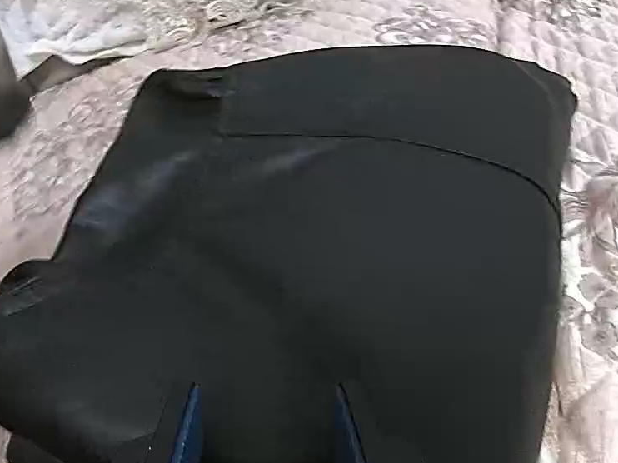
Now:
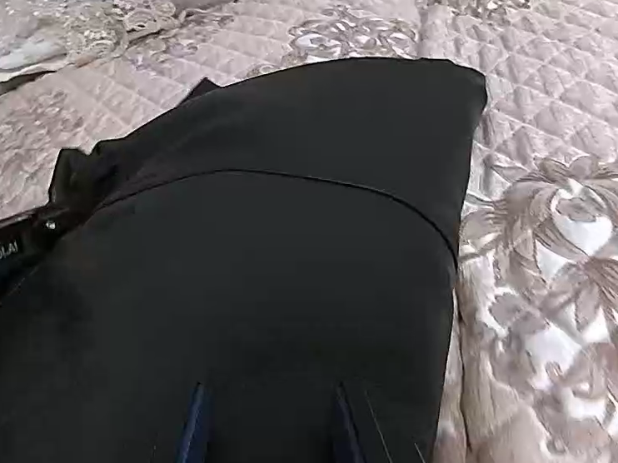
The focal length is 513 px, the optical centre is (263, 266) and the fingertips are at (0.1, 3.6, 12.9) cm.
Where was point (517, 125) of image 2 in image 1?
[594, 124]
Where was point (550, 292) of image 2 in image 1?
out of view
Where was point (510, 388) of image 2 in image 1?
[597, 355]
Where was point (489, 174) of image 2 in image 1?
[571, 167]
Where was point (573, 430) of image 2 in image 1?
out of view
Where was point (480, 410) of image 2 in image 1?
[571, 374]
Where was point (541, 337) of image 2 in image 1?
out of view
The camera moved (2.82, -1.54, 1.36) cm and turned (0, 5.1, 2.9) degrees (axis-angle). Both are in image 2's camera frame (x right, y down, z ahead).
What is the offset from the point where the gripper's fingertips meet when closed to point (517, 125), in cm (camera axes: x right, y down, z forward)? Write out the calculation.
Same point in image 1: (594, 124)
Lens distortion: too large to triangulate
Depth ≈ 25.8 cm
Right of the camera ≈ 14.4 cm
Down from the camera ≈ -8.0 cm
From the fingertips = (right, down, depth) - fingertips = (14.4, -8.0, 25.8) - (0.1, 3.6, 12.9) = (14.3, -11.6, 12.9) cm
Between the fingers? no
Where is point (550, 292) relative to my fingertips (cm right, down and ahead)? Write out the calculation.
Same point in image 1: out of view, so can't triangulate
Depth ≈ 18.3 cm
Right of the camera ≈ 11.6 cm
Down from the camera ≈ 1.1 cm
From the fingertips = (right, down, depth) - fingertips = (11.6, 1.1, 18.3) - (0.1, 3.6, 12.9) = (11.5, -2.5, 5.4) cm
Between the fingers? no
